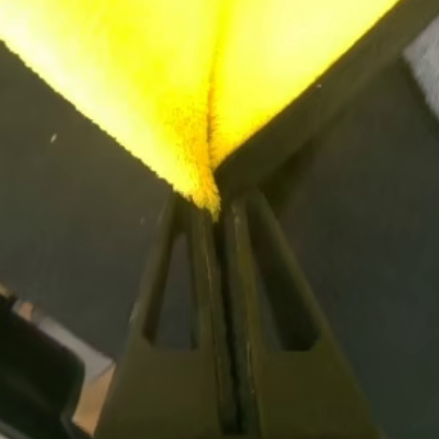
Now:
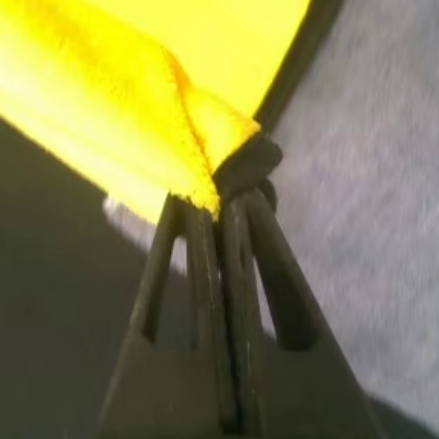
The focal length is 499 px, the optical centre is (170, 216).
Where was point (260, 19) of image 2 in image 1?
out of view
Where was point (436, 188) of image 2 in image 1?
out of view
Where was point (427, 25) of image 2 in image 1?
out of view
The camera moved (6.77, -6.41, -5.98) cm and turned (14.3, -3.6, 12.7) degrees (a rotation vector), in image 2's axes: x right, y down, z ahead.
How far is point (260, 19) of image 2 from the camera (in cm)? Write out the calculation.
Same point in image 1: out of view, so can't triangulate
Estimated depth ≈ 20.4 cm
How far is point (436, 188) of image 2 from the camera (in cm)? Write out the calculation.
Same point in image 1: out of view, so can't triangulate
Estimated depth ≈ 22.1 cm
